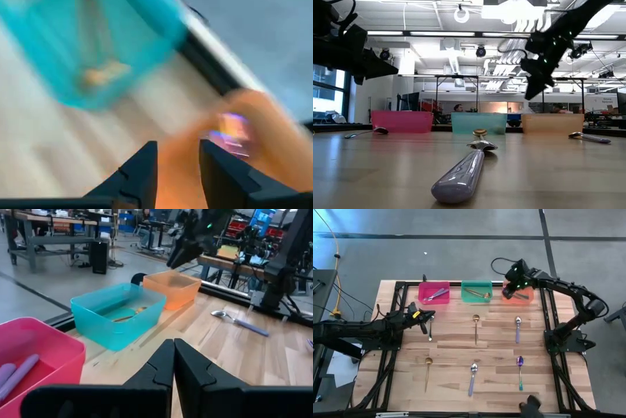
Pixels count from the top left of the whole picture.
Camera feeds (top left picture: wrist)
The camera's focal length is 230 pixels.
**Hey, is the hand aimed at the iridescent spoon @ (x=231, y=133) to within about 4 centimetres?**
No

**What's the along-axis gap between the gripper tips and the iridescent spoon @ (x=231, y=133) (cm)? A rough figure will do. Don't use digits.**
Seven centimetres

